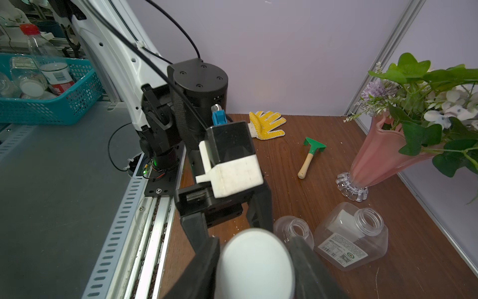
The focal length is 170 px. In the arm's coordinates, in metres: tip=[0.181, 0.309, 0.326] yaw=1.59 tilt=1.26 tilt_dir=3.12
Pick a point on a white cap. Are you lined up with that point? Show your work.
White cap: at (255, 261)
Spot straight below the gripper: (248, 246)
Gap right in the picture ≈ 0.002 m
Gap up in the picture ≈ -0.010 m
Picture right, in the arm's axes = (cos(yaw), sin(yaw)) = (cos(1.59), sin(1.59)) = (-0.019, 1.000)
Picture up, in the arm's axes = (-sin(yaw), cos(yaw)) = (-1.000, -0.019)
Move = gap right × picture right + gap up × picture up = 0.002 × (-0.019, 1.000) + (-0.010) × (-1.000, -0.019) = (0.010, 0.002) m
Goal = tip + move = (0.181, 0.309) + (0.010, 0.002) = (0.191, 0.311) m
Length of the move = √(0.010² + 0.002²) = 0.010 m
Lined up (within 0.02 m)? 0.010 < 0.02, so yes
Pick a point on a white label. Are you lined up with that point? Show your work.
White label: at (336, 247)
Spot straight below the gripper: (248, 246)
Gap right in the picture ≈ 0.203 m
Gap up in the picture ≈ 0.081 m
Picture right, in the arm's axes = (cos(yaw), sin(yaw)) = (cos(1.59), sin(1.59)) = (-0.019, 1.000)
Picture up, in the arm's axes = (-sin(yaw), cos(yaw)) = (-1.000, -0.019)
Move = gap right × picture right + gap up × picture up = 0.203 × (-0.019, 1.000) + 0.081 × (-1.000, -0.019) = (-0.085, 0.201) m
Goal = tip + move = (0.181, 0.309) + (-0.085, 0.201) = (0.096, 0.510) m
Length of the move = √((-0.085)² + 0.201²) = 0.218 m
Lined up (within 0.02 m)? 0.218 ≥ 0.02, so no
